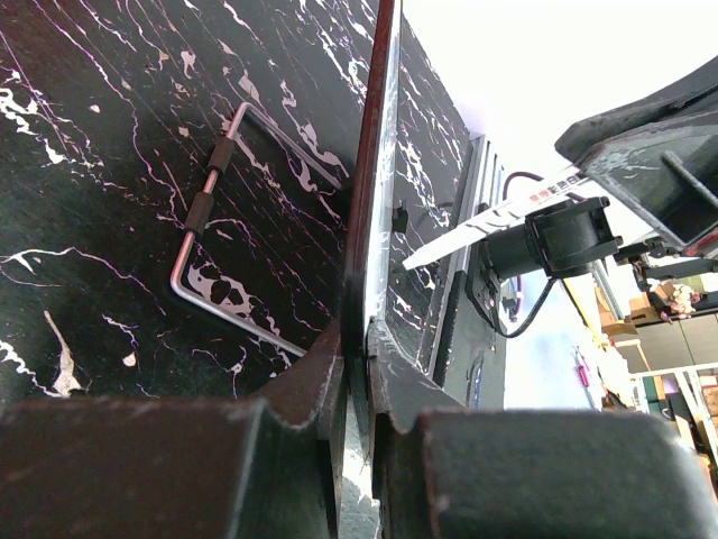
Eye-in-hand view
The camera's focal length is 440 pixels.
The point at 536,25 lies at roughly 64 centimeters from the camera.
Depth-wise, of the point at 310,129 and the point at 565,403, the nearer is the point at 310,129.
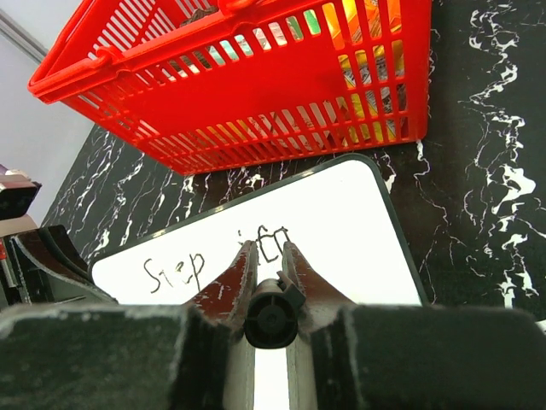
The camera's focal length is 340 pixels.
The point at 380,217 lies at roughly 25 centimeters from the camera.
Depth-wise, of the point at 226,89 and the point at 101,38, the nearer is the point at 226,89.
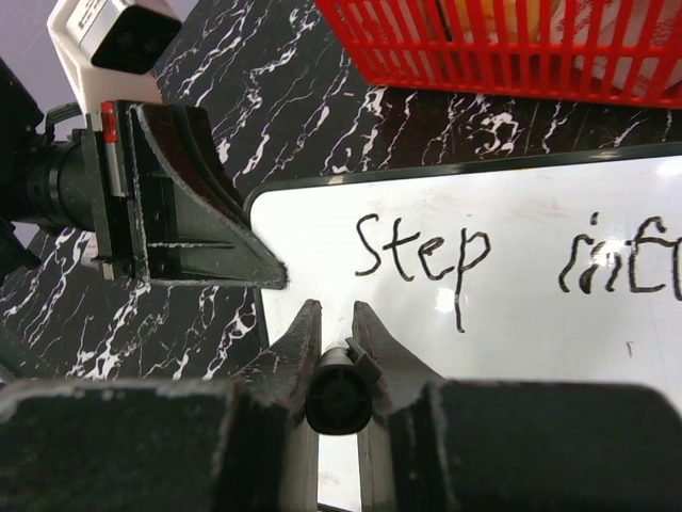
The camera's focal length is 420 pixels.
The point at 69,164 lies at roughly 24 centimeters from the camera.
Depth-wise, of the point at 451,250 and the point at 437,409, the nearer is the point at 437,409.
